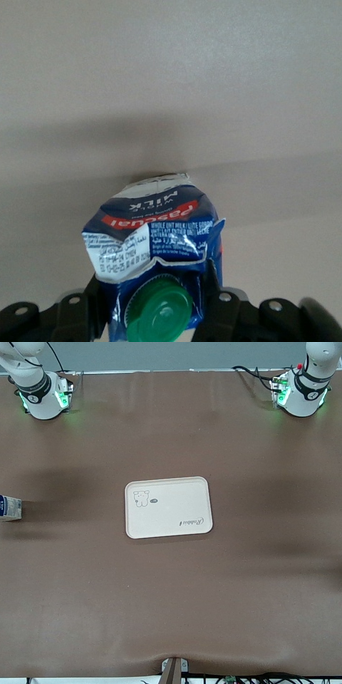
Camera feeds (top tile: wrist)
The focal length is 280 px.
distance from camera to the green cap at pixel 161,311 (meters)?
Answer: 0.119 m, roughly.
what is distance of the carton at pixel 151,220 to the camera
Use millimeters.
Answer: About 133 mm from the camera.
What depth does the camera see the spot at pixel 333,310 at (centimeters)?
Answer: Roughly 36.4 cm from the viewpoint.
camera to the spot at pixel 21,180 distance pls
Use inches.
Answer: Depth: 12.2 in.
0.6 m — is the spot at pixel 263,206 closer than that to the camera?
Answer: Yes
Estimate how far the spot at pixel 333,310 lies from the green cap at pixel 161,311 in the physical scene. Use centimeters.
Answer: Somewhere around 35.5 cm.
